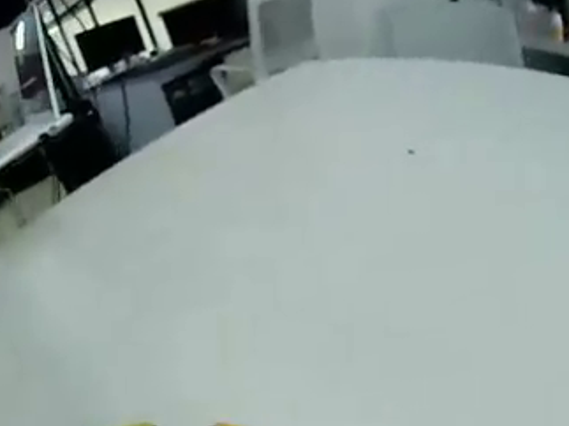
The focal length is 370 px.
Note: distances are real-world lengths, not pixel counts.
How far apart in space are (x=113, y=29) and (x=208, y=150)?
2.297 meters

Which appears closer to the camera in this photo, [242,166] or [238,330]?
[238,330]

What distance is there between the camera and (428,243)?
30.5 cm

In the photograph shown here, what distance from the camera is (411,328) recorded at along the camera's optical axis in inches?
9.30

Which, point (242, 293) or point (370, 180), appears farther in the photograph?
point (370, 180)

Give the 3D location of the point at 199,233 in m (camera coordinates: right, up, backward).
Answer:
(-0.088, -0.021, -0.380)

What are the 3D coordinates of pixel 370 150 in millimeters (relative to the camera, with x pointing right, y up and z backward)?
(116, 81, -477)

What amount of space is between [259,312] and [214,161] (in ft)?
1.058

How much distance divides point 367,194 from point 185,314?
220 millimetres

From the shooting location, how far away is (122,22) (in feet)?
7.433

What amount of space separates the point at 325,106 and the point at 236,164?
0.243m

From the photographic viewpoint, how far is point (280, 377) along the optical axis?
0.220 m

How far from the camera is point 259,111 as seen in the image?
0.711 m

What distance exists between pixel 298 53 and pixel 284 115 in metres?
1.224

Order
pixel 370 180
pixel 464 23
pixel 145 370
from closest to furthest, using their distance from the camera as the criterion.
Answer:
pixel 145 370 < pixel 370 180 < pixel 464 23

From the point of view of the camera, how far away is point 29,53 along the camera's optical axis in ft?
1.831

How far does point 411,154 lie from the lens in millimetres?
448

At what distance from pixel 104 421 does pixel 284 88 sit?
30.37 inches

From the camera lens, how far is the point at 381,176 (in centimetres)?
41.4

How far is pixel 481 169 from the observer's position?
0.391 metres

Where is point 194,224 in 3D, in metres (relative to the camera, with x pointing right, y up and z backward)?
(-0.097, -0.012, -0.395)

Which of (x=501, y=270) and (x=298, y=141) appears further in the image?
(x=298, y=141)

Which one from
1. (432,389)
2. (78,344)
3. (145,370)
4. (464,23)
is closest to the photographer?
(432,389)
